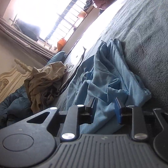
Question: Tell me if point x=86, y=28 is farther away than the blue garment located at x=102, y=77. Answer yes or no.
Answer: yes

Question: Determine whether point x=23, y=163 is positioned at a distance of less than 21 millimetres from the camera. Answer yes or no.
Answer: no

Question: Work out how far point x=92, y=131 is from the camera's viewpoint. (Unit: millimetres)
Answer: 173 millimetres

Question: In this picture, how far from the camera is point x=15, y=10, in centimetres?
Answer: 246 centimetres

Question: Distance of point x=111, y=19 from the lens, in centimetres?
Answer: 64 centimetres

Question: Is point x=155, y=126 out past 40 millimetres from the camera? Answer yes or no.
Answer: yes

